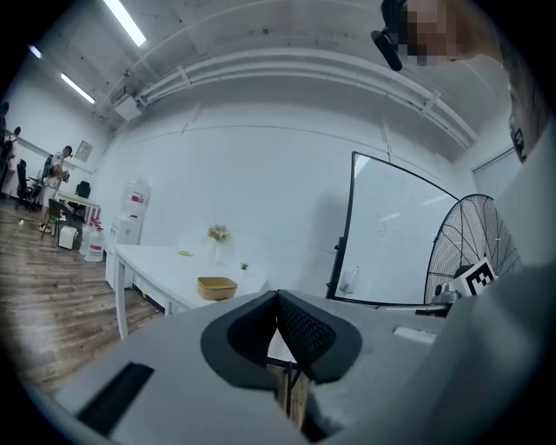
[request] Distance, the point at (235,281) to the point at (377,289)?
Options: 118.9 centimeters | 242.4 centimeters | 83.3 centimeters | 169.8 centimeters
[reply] 83.3 centimeters
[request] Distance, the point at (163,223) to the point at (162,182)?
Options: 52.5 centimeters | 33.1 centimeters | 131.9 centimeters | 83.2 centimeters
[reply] 52.5 centimeters
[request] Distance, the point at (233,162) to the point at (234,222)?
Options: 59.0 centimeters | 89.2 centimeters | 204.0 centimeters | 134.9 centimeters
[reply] 59.0 centimeters
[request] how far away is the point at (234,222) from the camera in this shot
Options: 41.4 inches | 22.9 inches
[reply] 41.4 inches
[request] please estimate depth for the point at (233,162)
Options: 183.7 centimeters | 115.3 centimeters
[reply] 115.3 centimeters
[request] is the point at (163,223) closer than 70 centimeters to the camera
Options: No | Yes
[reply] No
